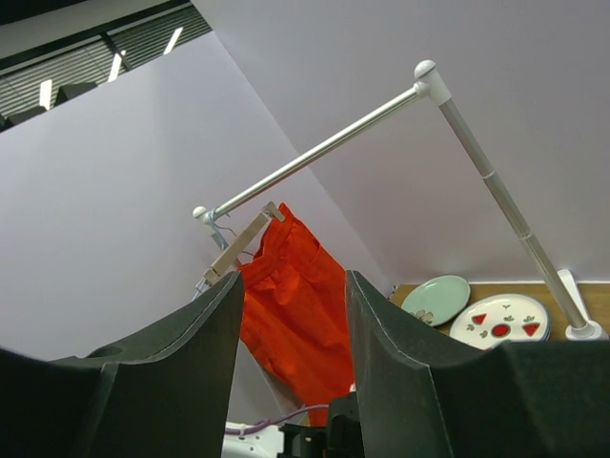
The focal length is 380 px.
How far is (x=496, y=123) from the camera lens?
70.6 centimetres

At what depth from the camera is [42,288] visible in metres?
0.72

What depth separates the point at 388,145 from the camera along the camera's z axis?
2.979 feet

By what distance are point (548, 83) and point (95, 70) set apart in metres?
2.78

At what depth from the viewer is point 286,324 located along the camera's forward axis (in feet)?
2.58

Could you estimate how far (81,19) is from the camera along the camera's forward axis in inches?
98.77

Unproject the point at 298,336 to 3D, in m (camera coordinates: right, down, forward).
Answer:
(-0.019, 0.225, 0.801)

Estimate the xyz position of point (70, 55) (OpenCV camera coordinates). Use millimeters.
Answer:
(-1573, -1159, 2447)

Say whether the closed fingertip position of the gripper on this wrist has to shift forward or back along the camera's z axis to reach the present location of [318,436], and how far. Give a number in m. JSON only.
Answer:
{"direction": "forward", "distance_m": 0.376}

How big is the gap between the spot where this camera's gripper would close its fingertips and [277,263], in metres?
0.68

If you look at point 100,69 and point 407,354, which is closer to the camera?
point 407,354

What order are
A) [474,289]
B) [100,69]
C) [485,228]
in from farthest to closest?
[100,69] → [474,289] → [485,228]

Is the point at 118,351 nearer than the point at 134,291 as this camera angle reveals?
Yes

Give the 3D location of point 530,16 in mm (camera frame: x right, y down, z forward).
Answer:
(342, -329, 568)

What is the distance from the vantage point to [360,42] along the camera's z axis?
0.77 m

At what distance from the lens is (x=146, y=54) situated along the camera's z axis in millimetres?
2696

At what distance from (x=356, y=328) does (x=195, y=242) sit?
833 mm

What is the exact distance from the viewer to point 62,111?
2.572 feet

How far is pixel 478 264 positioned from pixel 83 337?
3.021 feet

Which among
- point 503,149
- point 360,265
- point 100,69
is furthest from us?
point 100,69

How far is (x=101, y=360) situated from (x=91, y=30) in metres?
3.17

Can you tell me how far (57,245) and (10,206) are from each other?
0.354 ft

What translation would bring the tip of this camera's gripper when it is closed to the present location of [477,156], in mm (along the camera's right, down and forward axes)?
(258, -131, 402)

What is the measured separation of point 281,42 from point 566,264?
0.82 m

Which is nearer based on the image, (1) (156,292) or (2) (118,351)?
(2) (118,351)

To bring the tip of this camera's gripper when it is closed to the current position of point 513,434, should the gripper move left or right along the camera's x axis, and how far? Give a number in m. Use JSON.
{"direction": "right", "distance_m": 0.025}

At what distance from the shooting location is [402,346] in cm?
7.5
